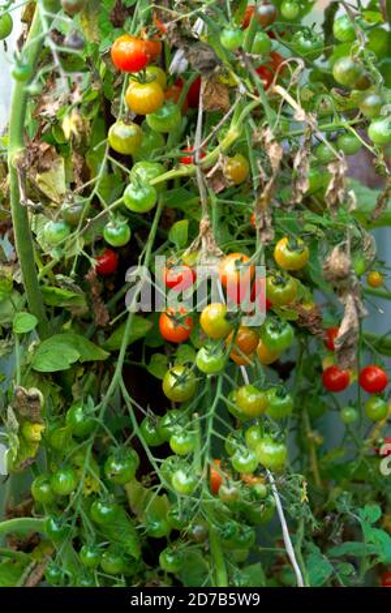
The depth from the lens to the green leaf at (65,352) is 1.059 meters.
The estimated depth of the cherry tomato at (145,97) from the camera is 0.946 meters.
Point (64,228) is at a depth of 0.997 meters.
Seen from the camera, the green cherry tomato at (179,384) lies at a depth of 0.983 meters.
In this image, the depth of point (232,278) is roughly 0.909 meters.
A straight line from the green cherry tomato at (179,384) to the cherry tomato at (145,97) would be 0.200 meters long.
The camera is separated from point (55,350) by 1.062 meters.
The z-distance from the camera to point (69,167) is 1.097 meters.
